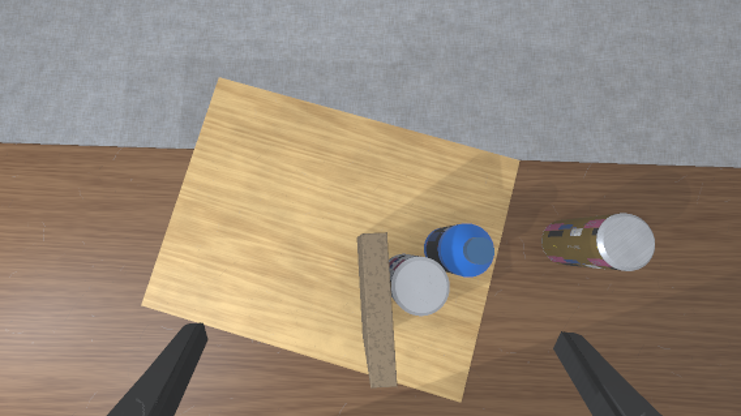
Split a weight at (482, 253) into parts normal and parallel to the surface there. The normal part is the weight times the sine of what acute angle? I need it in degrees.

90 degrees.

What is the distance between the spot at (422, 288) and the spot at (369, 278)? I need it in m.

0.09 m.

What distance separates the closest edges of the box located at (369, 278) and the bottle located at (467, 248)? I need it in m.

0.07 m.

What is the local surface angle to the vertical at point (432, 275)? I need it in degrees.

90 degrees.

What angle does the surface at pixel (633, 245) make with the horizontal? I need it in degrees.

0 degrees.

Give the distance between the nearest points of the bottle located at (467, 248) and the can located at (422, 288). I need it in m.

0.01 m.

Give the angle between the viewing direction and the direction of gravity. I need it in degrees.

7 degrees.

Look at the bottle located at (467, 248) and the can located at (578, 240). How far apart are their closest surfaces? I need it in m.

0.11 m.

